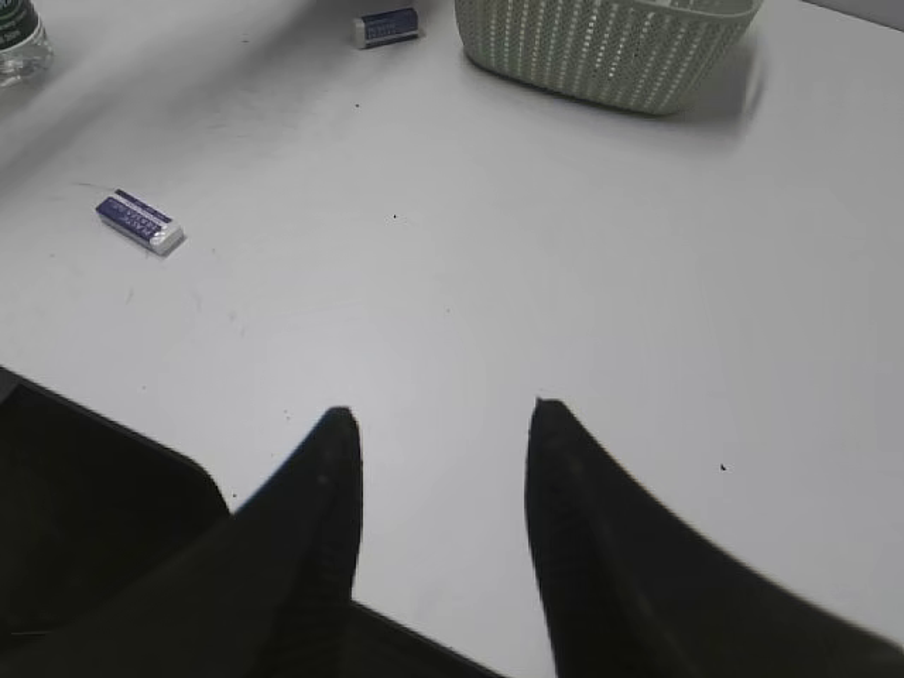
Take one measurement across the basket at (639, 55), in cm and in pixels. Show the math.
Real size ~ 17.4 cm
Edges: (469, 57), (722, 57)
Apparent size = 722 - 469 = 253 px
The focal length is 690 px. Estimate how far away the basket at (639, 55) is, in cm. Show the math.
Depth = focal length * real size / apparent size = 690 * 17.4 / 253 = 47.5 cm
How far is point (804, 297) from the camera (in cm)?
42.1
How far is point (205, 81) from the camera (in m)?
0.49
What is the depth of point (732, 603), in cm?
6.6
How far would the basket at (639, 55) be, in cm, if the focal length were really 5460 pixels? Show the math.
Depth = focal length * real size / apparent size = 5460 * 17.4 / 253 = 375.5 cm
